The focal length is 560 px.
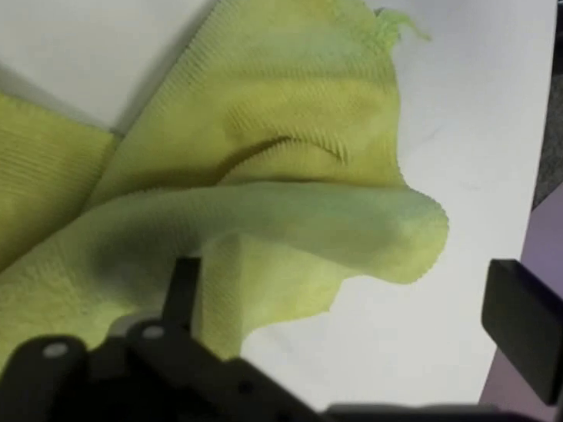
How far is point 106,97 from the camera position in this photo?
17.6 centimetres

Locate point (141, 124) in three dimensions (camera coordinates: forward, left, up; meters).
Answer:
(0.180, 0.045, 0.028)

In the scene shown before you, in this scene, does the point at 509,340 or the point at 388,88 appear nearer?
the point at 509,340

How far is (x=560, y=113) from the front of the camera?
1689 mm

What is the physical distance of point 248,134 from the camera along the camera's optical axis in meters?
0.191

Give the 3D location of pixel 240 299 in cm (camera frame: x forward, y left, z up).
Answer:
(18.7, 1.4, -2.9)

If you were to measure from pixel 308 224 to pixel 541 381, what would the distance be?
0.248ft

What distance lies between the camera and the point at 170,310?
0.127 metres

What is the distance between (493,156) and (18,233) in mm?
223

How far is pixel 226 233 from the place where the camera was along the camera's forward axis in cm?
17.1

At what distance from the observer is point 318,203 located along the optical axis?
0.598 feet

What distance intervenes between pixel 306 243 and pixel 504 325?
0.061 m

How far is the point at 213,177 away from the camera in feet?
0.633

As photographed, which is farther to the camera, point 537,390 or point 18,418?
point 537,390

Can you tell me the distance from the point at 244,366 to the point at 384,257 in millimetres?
100

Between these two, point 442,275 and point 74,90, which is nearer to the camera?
point 74,90

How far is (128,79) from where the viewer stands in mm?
177
